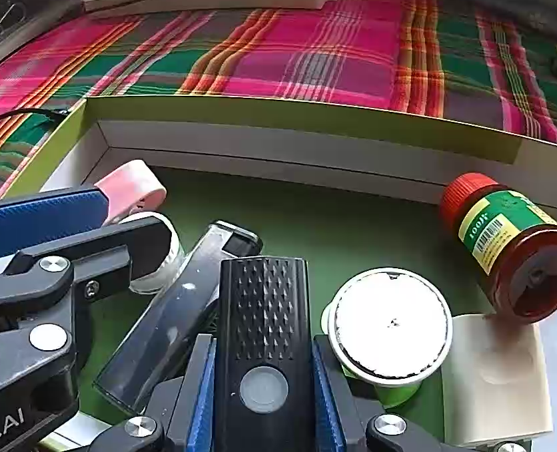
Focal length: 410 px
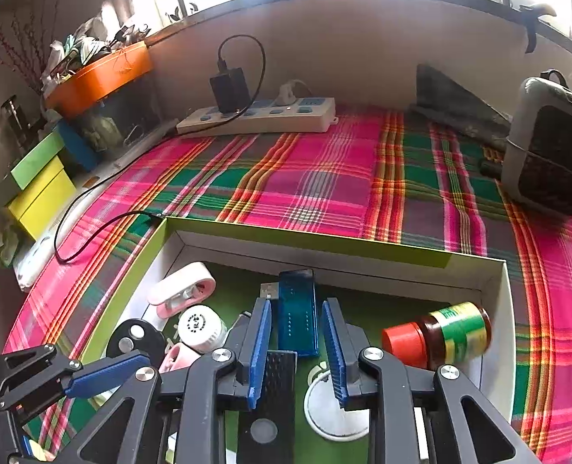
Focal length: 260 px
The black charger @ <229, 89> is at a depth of 32.6 cm.
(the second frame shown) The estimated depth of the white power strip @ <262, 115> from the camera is 32.6 cm.
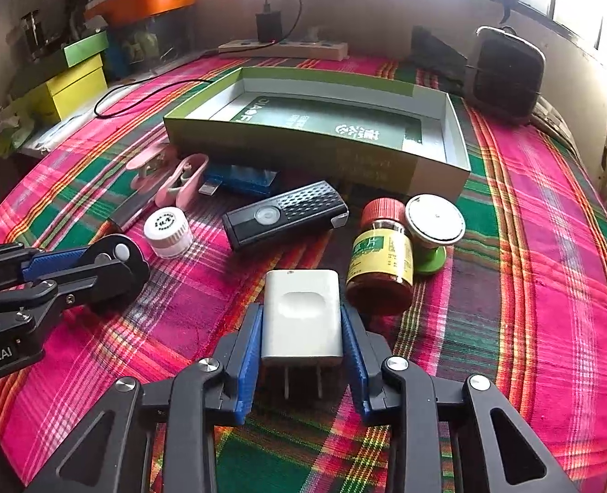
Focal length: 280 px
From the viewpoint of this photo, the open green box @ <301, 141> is 17.8 cm away.
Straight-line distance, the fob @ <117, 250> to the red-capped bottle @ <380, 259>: 13.6 cm.
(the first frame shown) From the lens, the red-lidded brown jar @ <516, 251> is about 9.5 cm away.
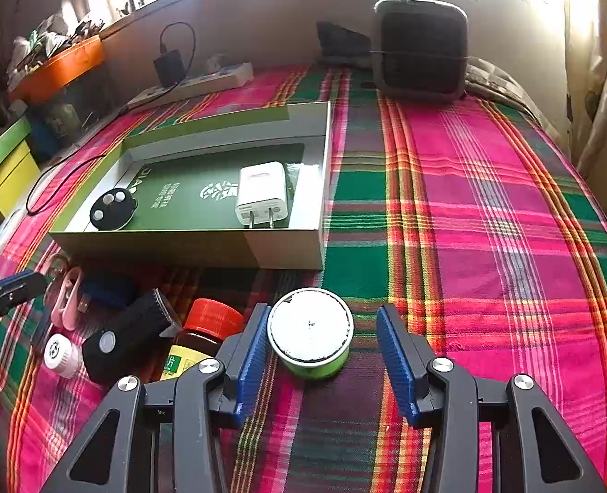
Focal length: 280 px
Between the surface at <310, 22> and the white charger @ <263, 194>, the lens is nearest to the white charger @ <263, 194>.
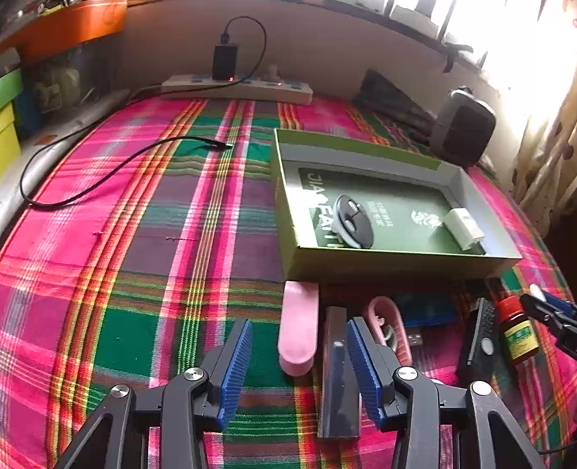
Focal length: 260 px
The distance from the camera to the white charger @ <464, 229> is 20.9 cm.
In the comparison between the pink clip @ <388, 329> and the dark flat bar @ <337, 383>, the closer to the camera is the dark flat bar.
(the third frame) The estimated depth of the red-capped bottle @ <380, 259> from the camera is 11.6 cm.
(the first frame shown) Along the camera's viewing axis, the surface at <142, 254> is 11.6 cm out.
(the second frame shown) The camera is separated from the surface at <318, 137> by 30.2 cm.
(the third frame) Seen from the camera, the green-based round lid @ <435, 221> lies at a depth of 12.8 cm.
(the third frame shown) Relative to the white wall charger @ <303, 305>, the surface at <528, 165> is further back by 11.9 cm.
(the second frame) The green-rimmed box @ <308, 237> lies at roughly 14.9 cm from the camera.
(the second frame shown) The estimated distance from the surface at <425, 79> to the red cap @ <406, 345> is 35.3 cm.
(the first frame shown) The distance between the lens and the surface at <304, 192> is 17.5 cm.
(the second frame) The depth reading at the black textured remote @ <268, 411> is 9.6 cm.
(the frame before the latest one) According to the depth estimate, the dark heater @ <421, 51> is 24.0 cm from the camera.
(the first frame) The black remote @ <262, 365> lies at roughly 10.4 cm from the camera.
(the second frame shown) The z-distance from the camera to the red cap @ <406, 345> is 10.0 cm.
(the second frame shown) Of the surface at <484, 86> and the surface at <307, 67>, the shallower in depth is the surface at <484, 86>.
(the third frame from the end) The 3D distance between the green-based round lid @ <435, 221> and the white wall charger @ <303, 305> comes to 7.8 cm.
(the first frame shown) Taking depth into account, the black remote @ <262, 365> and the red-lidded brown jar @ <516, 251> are 7.4 cm apart.
